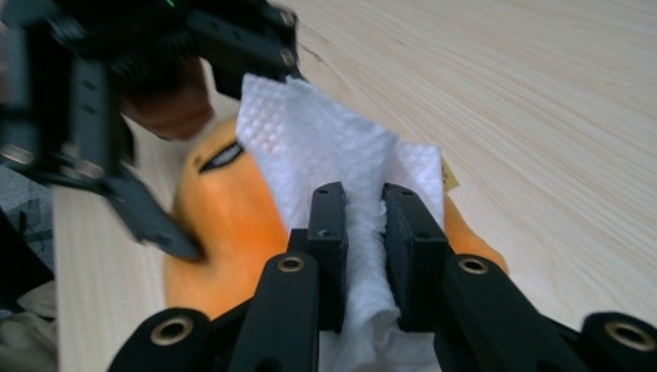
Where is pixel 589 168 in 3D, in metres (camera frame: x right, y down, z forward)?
(0.171, -0.012, 0.219)

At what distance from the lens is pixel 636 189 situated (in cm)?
20.4

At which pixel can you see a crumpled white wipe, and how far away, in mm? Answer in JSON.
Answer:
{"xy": [318, 140], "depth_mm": 121}

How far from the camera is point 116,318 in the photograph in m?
0.191

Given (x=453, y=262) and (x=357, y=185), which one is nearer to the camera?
(x=453, y=262)

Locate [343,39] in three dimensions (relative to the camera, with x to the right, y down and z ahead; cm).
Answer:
(1.7, -16.0, 36.8)

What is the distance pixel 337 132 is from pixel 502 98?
21.7cm

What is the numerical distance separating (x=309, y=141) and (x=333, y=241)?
0.057 metres

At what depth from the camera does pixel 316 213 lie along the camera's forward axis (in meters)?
0.084

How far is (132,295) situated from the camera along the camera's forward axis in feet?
0.655

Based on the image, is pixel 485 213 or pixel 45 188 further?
pixel 45 188

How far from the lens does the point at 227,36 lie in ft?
0.466

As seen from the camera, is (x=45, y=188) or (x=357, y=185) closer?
(x=357, y=185)

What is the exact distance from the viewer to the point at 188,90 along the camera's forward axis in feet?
0.579

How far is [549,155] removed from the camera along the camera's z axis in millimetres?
229

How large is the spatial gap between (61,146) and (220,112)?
7.56 inches

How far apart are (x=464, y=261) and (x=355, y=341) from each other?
2.9cm

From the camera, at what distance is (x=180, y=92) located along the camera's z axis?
175 millimetres
